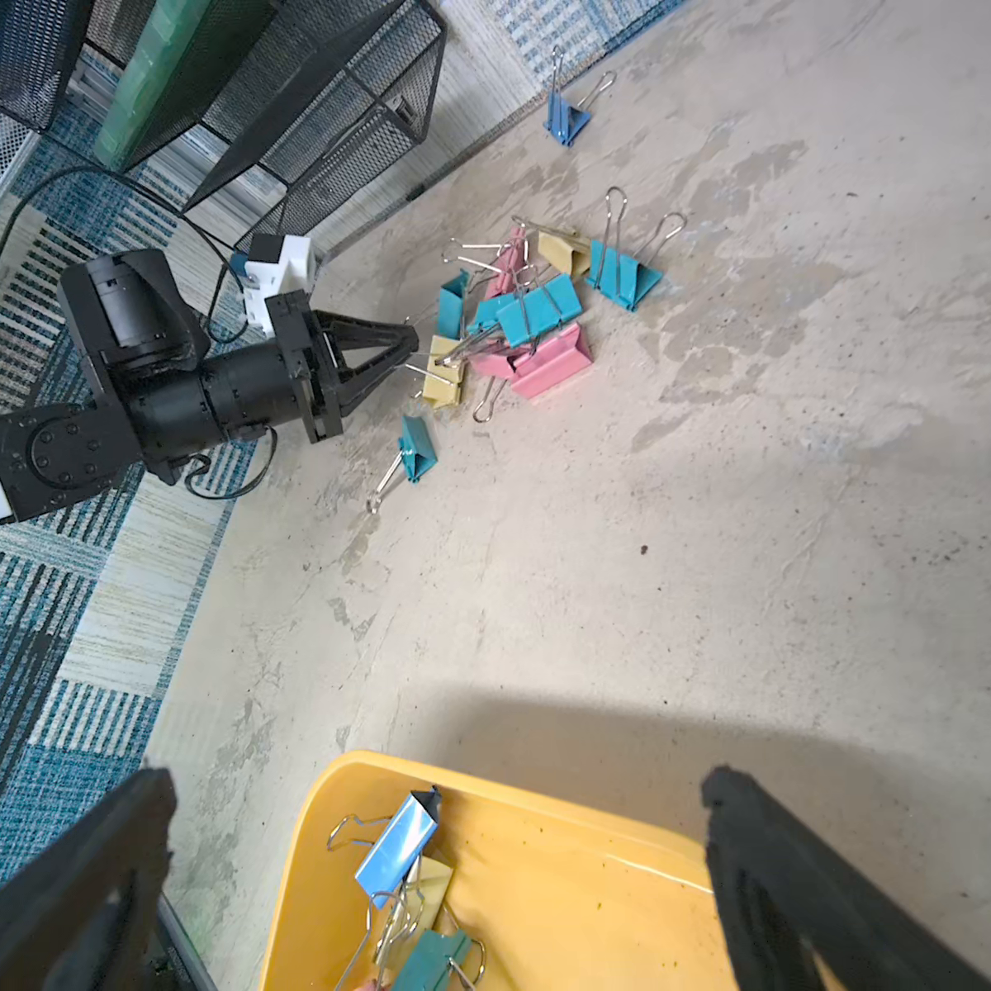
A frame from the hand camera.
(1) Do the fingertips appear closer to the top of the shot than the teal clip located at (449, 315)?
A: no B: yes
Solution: A
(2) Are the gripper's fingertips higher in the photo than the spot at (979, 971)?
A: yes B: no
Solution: A
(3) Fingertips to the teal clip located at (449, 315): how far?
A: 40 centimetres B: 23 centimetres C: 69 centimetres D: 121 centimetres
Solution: A
